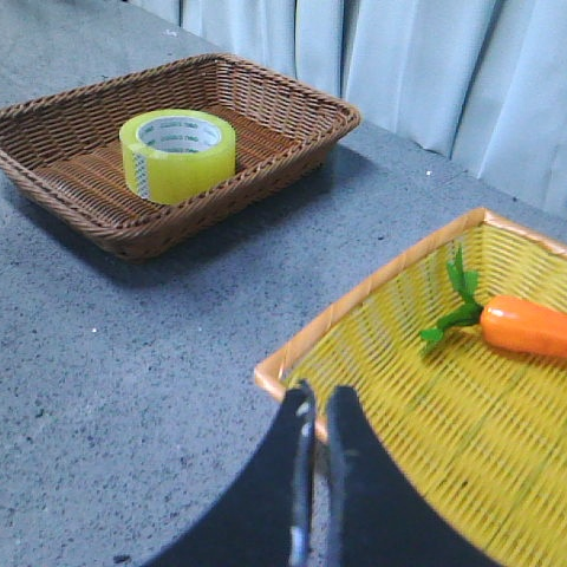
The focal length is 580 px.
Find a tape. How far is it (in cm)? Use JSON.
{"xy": [176, 156], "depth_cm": 53.1}
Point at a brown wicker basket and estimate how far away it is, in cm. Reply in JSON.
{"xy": [56, 144], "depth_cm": 59.6}
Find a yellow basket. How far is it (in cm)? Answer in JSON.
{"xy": [491, 430], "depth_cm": 40.5}
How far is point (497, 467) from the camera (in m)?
0.38
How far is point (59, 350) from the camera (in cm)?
42.8
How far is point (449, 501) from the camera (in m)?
0.36
